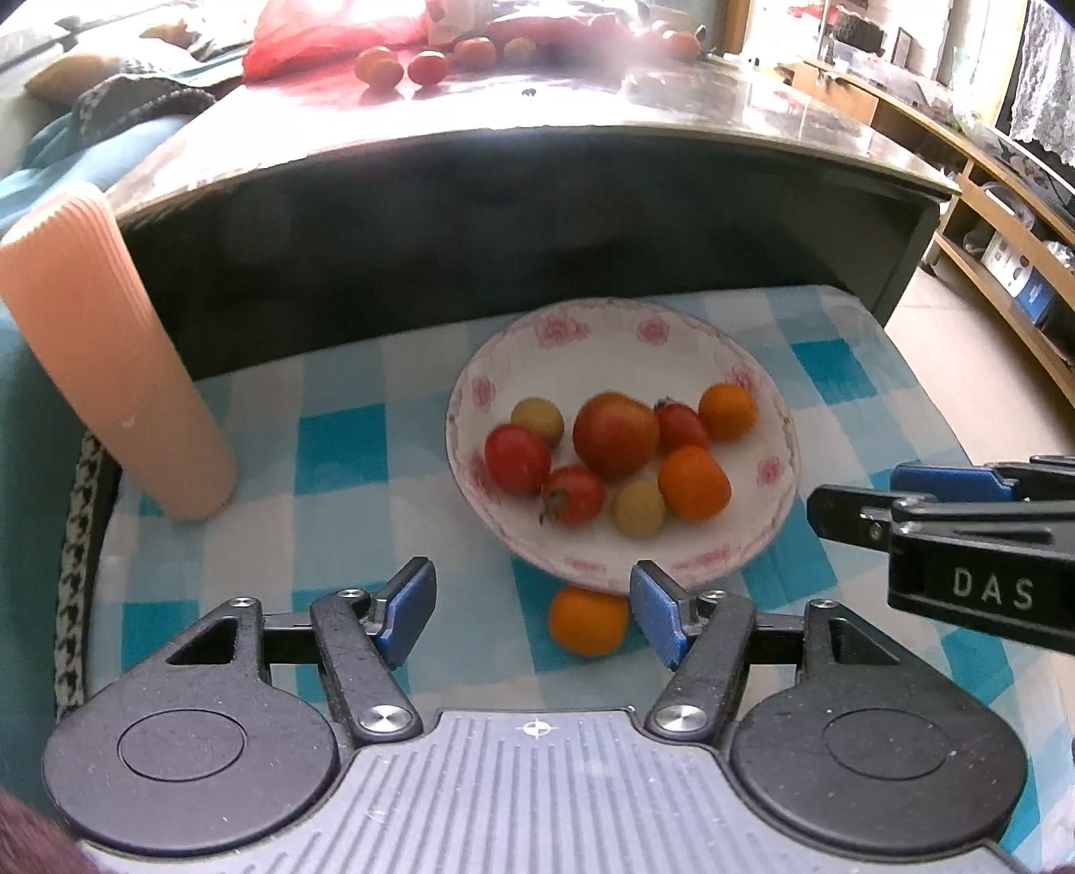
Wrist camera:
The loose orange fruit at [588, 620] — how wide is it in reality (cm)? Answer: 3.4 cm
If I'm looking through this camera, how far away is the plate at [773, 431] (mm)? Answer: 250 mm
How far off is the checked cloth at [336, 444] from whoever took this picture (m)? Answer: 0.272 m
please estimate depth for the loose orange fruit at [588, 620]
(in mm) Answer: 196 mm
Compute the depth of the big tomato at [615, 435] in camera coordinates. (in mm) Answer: 232 mm
